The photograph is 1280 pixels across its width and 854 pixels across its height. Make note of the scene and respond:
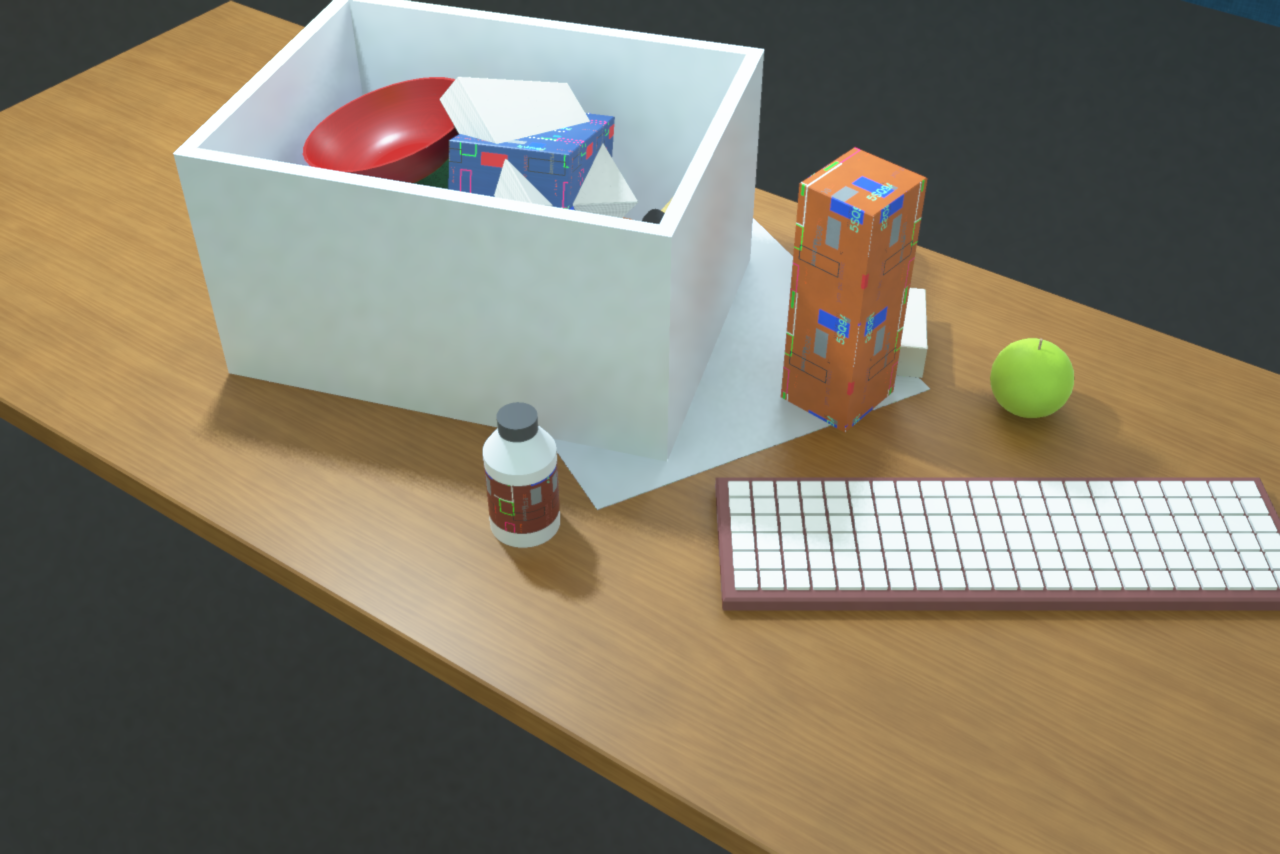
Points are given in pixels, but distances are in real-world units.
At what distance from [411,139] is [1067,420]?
0.620 meters

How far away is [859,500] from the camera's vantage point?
108.8 centimetres

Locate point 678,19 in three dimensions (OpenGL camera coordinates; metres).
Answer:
(0.100, 1.058, -3.630)

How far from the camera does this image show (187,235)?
1.391 meters

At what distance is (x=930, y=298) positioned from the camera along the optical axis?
1313 millimetres

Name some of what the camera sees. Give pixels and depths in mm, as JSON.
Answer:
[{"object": "bowl", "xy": [386, 133], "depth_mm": 1244}, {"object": "keyboard", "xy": [997, 544], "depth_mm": 1054}]

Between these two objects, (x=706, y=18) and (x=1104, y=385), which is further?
(x=706, y=18)

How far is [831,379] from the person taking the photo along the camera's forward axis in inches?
45.21

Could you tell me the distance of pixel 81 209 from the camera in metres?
1.425

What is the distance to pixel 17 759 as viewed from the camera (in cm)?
193.0

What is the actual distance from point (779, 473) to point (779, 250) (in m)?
0.316

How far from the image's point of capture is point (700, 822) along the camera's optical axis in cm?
91.0

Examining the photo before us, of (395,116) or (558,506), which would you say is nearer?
(558,506)

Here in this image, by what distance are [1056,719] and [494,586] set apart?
0.411 metres

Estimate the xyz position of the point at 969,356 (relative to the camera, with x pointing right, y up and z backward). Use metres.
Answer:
(0.294, 0.063, -1.249)

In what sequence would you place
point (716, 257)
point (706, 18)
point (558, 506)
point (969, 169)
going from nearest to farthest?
point (558, 506) → point (716, 257) → point (969, 169) → point (706, 18)

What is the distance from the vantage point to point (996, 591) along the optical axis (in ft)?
3.355

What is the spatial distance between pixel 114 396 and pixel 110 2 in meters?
2.886
